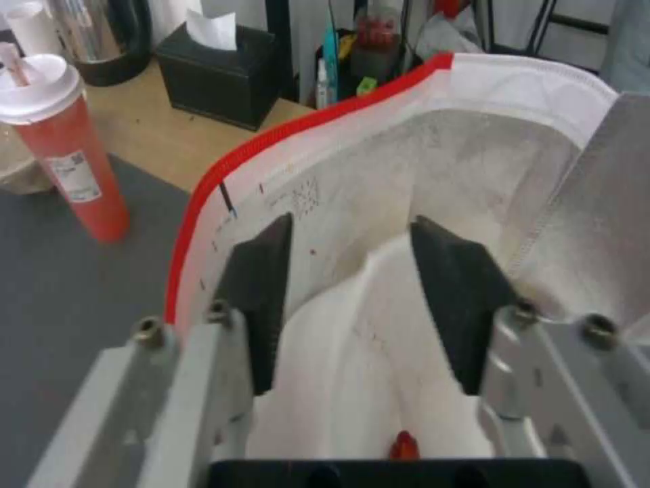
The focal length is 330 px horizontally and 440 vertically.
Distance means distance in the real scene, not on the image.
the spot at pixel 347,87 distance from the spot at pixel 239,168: 0.983 meters
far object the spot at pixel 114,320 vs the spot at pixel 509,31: the spot at pixel 509,31
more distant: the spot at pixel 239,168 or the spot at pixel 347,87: the spot at pixel 347,87
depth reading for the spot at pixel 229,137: 0.638 meters
